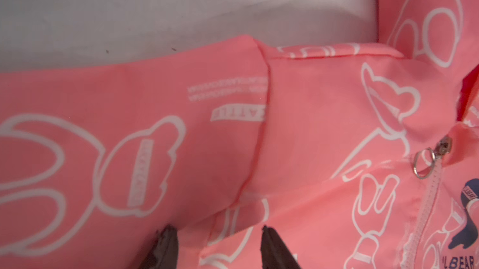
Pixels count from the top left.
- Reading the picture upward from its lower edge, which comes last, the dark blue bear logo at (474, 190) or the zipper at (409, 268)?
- the dark blue bear logo
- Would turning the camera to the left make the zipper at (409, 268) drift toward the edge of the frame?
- yes
